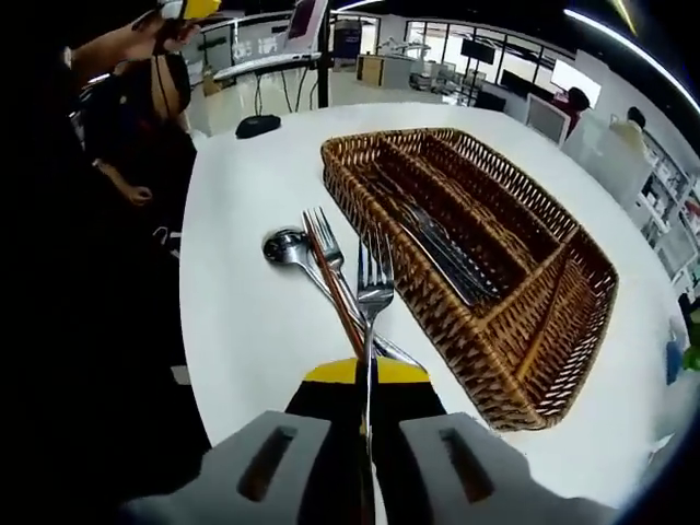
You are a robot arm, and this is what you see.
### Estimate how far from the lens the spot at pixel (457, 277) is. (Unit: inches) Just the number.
7.7

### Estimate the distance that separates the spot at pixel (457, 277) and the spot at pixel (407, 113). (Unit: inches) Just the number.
19.5

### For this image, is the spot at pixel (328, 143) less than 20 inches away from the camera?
yes

